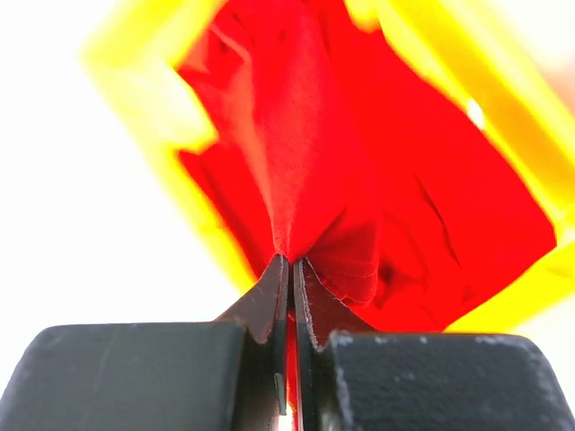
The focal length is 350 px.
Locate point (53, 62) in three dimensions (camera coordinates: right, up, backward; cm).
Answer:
(-19.5, 12.9, -28.3)

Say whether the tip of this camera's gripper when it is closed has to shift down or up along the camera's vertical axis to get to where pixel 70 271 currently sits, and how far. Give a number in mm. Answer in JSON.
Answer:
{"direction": "down", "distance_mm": 35}

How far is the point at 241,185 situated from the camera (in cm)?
29.6

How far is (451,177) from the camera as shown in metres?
0.263

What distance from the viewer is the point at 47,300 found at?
371 mm

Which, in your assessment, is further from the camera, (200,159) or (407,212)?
(200,159)

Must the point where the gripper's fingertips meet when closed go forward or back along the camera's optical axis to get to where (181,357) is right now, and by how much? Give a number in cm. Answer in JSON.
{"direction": "back", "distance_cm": 11.8}

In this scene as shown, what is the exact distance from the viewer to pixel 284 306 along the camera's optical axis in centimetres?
9.2

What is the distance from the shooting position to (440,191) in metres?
0.265

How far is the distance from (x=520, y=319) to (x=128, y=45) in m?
0.364

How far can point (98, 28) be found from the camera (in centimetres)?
27.2

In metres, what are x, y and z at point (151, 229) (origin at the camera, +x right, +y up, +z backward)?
(-0.139, -0.008, -0.342)

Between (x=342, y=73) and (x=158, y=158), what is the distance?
0.161m

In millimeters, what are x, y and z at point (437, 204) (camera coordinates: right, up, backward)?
(108, 13, -265)

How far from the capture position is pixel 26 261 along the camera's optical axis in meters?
0.375

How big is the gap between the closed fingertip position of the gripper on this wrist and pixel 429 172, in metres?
0.165

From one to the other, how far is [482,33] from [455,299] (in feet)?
0.589

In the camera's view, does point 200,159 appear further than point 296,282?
Yes

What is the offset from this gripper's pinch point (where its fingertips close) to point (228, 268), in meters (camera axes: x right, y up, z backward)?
(-0.051, -0.020, -0.129)

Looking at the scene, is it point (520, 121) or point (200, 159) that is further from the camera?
point (200, 159)

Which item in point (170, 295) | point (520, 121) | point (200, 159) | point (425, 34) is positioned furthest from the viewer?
point (170, 295)

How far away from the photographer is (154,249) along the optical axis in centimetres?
34.2

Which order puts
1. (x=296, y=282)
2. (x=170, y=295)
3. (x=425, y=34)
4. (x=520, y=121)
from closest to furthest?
(x=296, y=282)
(x=520, y=121)
(x=425, y=34)
(x=170, y=295)

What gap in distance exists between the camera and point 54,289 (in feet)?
1.209

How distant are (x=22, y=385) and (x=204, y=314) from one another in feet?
1.041

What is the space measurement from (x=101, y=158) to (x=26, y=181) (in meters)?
0.092

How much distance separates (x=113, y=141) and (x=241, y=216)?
16.3 cm
